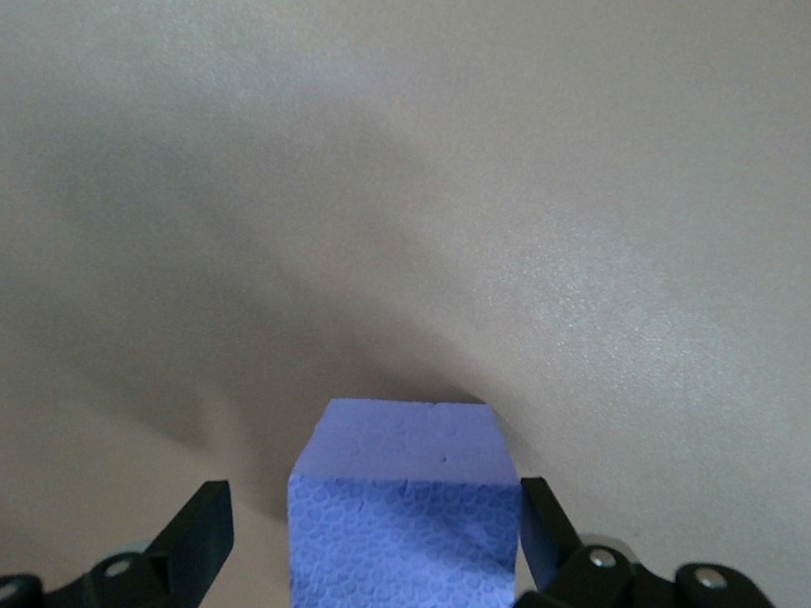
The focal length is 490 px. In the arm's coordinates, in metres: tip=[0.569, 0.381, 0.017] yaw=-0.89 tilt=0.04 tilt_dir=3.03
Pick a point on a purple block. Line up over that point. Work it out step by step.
Purple block: at (406, 507)
Spot straight below the gripper: (376, 484)
Gap right in the image ≈ 0.011 m
Gap up in the image ≈ 0.013 m (as if seen from straight overhead; perspective puts the point's pixel below the landing spot)
Image right, in the arm's axes = (cos(yaw), sin(yaw)) = (cos(-0.89), sin(-0.89)) = (0.629, -0.777)
Image up, in the arm's axes = (-sin(yaw), cos(yaw)) = (0.777, 0.629)
Move = gap right × image right + gap up × image up = 0.011 × (0.629, -0.777) + 0.013 × (0.777, 0.629) = (0.017, 0.000) m
Goal = tip + move = (0.569, 0.381) + (0.017, 0.000) = (0.586, 0.381) m
Length of the move = √(0.017² + 0.000²) = 0.017 m
Lined up before the move (within 0.02 m)? 0.017 < 0.02, so yes
